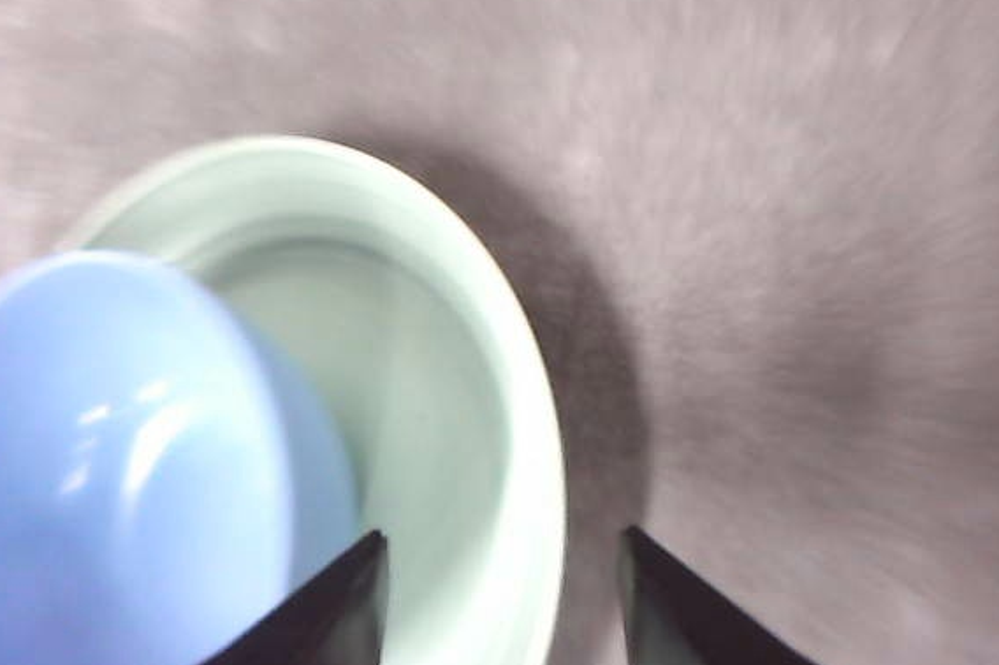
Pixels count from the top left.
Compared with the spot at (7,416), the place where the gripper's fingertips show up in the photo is lower.
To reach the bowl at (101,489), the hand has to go left.
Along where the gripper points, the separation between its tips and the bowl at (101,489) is 9.8 cm.
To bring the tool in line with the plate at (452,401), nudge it left.
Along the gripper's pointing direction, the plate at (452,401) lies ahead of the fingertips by 7.8 cm.
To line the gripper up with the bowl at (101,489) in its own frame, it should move 11.6 cm left and 4.5 cm down.
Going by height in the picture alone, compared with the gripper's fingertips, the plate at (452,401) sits higher.
